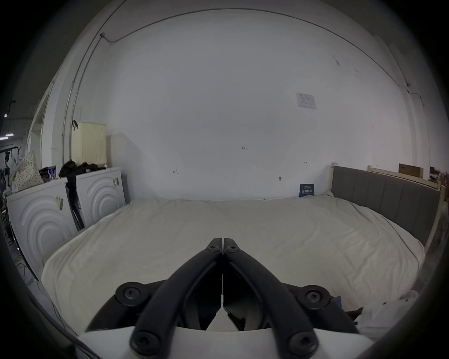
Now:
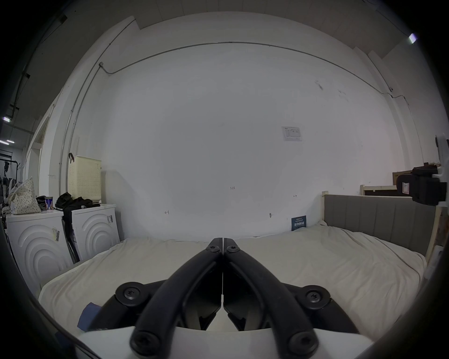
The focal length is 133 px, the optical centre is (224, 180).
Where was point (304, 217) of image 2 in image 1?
[312, 185]
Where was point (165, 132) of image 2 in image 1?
[175, 90]
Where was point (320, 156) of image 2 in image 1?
[332, 127]
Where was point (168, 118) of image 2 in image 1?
[178, 76]
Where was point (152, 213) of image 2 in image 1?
[160, 172]
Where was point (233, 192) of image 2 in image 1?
[245, 151]
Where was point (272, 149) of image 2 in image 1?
[286, 113]
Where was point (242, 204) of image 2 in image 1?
[253, 164]
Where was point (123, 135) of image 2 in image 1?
[130, 96]
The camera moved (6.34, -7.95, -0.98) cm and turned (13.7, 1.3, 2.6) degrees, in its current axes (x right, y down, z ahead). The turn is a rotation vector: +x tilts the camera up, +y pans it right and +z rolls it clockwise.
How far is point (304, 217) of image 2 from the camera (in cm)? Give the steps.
Match in image 1: (312, 185)
Lens distortion: too large to triangulate
Estimated depth ≈ 107.5 cm
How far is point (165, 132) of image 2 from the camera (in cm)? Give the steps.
Match in image 1: (175, 90)
Lens distortion: too large to triangulate
Estimated depth ≈ 110.0 cm
